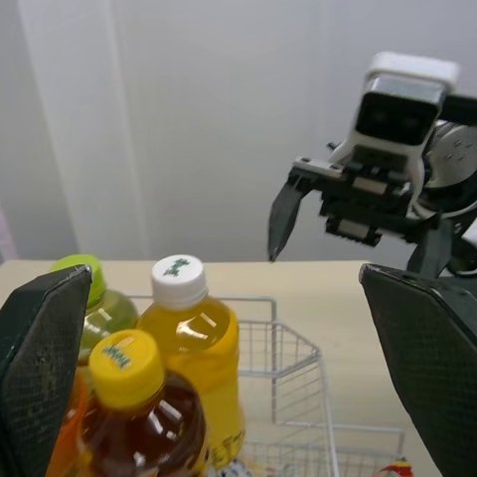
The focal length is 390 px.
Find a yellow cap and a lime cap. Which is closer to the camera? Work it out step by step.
Yellow cap: pixel (126, 365), depth ≈ 16.3 cm
Lime cap: pixel (99, 287), depth ≈ 23.4 cm
Depths: 16.3 < 23.4
Closer to the camera: yellow cap
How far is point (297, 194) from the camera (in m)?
0.27
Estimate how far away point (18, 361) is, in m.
0.06
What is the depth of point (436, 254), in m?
0.23
